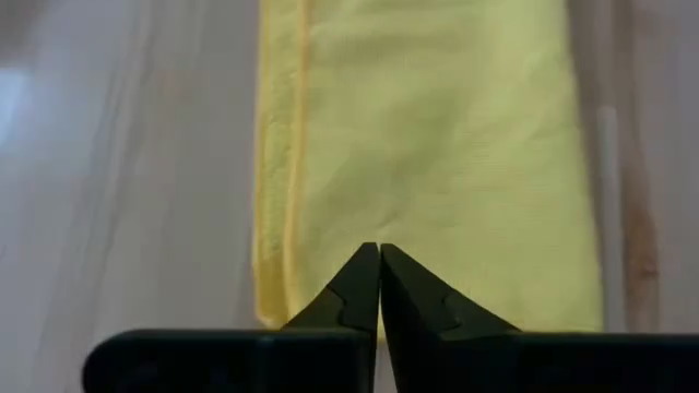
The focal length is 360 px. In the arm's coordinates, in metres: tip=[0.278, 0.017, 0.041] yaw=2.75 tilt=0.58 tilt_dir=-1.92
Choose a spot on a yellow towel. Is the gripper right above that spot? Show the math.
Yellow towel: pixel (421, 157)
Where the gripper would land: (378, 268)
Error right in the image ≈ 0.022 m
Error up in the image ≈ 0.052 m
Image right, in the arm's axes = (cos(yaw), sin(yaw)) = (cos(2.75), sin(2.75)) = (-0.924, 0.382)
Image up, in the arm's axes = (-sin(yaw), cos(yaw)) = (-0.382, -0.924)
Move = error right × image right + error up × image up = 0.022 × (-0.924, 0.382) + 0.052 × (-0.382, -0.924) = (-0.040, -0.040) m
Goal = tip + move = (0.278, 0.017) + (-0.040, -0.040) = (0.238, -0.023) m
Distance to move = √((-0.040)² + (-0.040)²) = 0.057 m
Lined up (within 0.02 m)? 0.057 ≥ 0.02, so no
